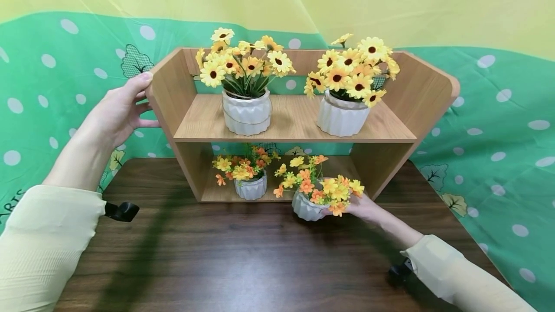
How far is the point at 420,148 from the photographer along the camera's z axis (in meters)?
0.644

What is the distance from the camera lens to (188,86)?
18.56 inches

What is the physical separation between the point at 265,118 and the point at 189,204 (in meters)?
0.370

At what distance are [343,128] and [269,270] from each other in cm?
36.9

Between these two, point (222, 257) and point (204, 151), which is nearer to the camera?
point (222, 257)

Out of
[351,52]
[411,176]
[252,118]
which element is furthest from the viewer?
[411,176]

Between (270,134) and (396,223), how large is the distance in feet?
1.032

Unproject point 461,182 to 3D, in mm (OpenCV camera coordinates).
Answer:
(504, 76, 532)

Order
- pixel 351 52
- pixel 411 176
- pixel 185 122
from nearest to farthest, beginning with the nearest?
pixel 351 52
pixel 185 122
pixel 411 176

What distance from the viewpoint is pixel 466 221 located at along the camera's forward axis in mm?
526

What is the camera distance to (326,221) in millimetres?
523

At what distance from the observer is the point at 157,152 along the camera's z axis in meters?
0.686

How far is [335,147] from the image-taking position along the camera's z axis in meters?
0.702

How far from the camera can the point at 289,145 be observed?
684mm

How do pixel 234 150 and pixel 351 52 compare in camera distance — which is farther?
pixel 234 150

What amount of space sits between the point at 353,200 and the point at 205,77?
38.3 centimetres

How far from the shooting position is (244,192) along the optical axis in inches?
21.17

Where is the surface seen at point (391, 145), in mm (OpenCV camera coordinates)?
(282, -30, 471)

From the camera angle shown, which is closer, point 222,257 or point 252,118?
point 252,118

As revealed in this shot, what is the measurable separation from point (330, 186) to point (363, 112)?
6.17 inches

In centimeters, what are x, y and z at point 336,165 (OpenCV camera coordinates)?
(23.4, 3.4, 71.2)

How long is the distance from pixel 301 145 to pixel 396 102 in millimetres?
304

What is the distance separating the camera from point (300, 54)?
17.52 inches
